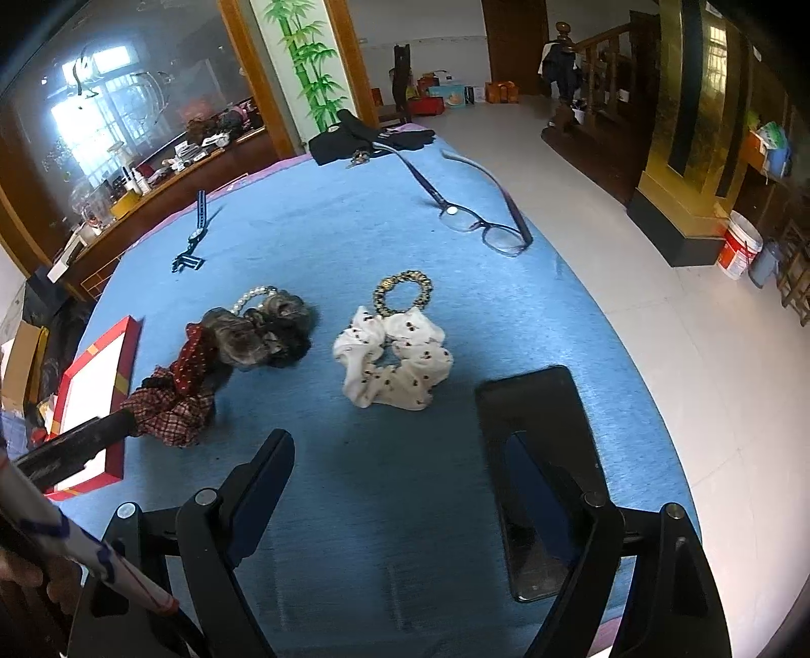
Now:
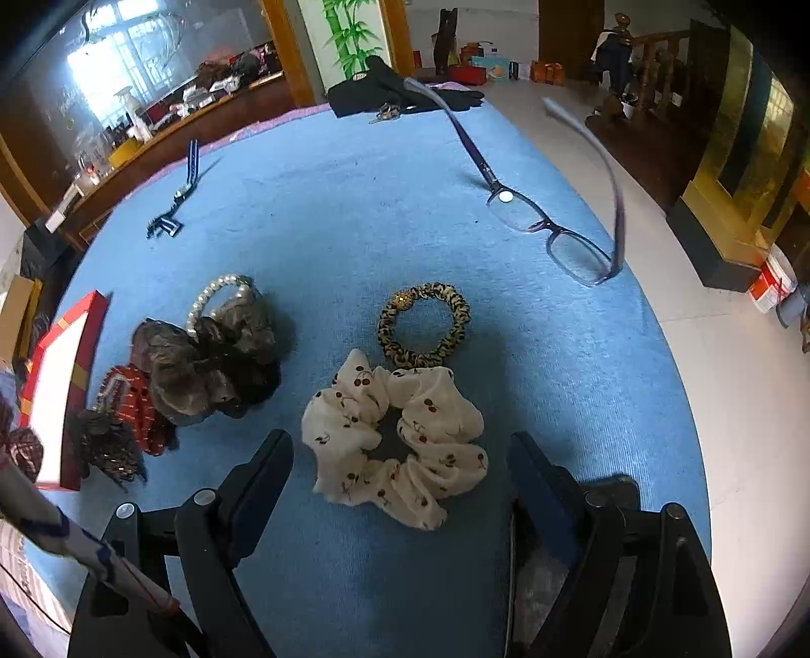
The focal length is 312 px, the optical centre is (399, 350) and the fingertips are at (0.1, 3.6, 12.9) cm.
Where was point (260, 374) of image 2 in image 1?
[296, 340]
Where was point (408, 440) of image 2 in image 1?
[400, 347]
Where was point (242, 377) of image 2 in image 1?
[286, 340]
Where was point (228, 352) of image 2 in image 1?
[277, 321]
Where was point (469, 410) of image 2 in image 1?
[434, 327]
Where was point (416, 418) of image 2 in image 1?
[403, 335]
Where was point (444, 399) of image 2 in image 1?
[419, 323]
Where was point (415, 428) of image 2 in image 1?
[403, 340]
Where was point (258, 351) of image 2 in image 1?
[298, 319]
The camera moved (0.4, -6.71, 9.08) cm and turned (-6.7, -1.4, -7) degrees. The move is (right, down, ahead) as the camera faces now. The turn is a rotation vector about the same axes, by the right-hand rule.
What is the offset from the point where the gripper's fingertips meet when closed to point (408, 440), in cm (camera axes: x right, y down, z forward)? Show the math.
Same point in image 1: (400, 347)
Lens distortion: small
Corrected for the turn = (400, 347) rotated by (6.7, 1.4, 7) degrees = (410, 311)
Disparity in y = 311 - 440 = -129 px
Pixels from centre = 311 - 350 = -39 px
Depth = (focal length * move down - pixels from centre * move ahead) / disparity = (312 * (-6.71) - (-39) * 9.08) / (-129) = (-2093.52 - (-354.12)) / (-129) = -1739.4 / (-129) = 13.5 cm
Right of the camera: about 0.4 cm
Down from the camera: about 4.1 cm
From the fingertips = (right, down, depth) - fingertips = (0.4, 4.1, 13.5) - (0.1, 3.6, 12.9) = (0.3, 0.5, 0.6) cm
Between the fingers? yes
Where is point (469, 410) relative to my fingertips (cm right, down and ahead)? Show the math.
Same point in image 1: (434, 327)
Lens distortion: small
Corrected for the turn = (434, 327) rotated by (6.7, 1.4, 7) degrees = (447, 295)
Disparity in y = 295 - 410 = -115 px
Pixels from centre = 295 - 350 = -55 px
Depth = (focal length * move down - pixels from centre * move ahead) / disparity = (312 * (-6.71) - (-55) * 9.08) / (-115) = (-2093.52 - (-499.4)) / (-115) = -1594.12 / (-115) = 13.9 cm
Right of the camera: about 3.2 cm
Down from the camera: about 2.8 cm
From the fingertips = (right, down, depth) - fingertips = (3.2, 2.8, 13.9) - (0.1, 3.6, 12.9) = (3.1, -0.8, 1.0) cm
Between the fingers? maybe
